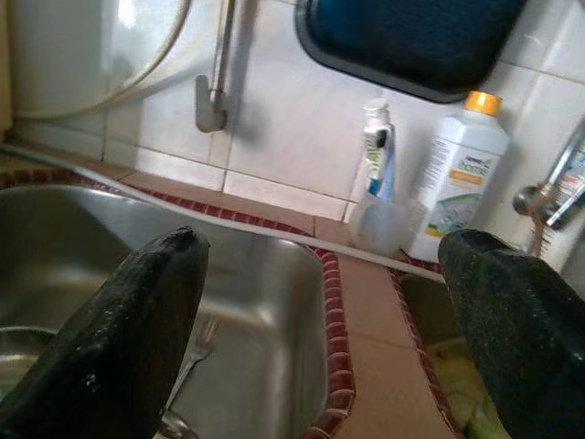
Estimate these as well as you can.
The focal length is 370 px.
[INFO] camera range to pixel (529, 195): 20.4in.
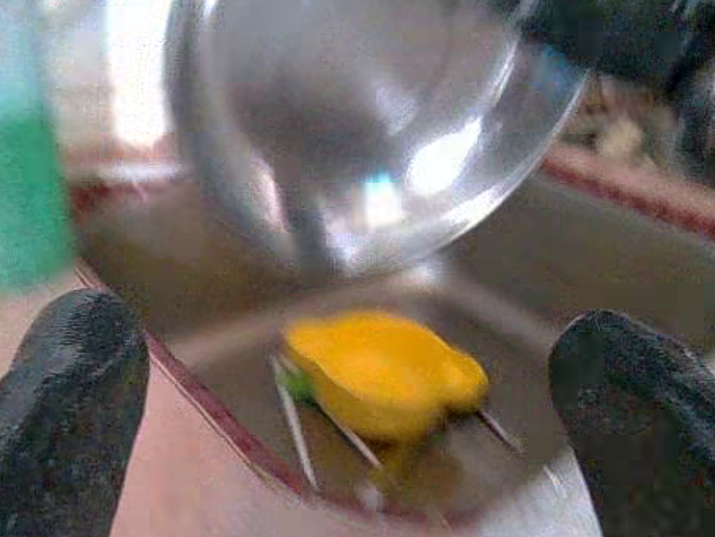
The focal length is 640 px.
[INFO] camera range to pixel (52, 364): 2.8in.
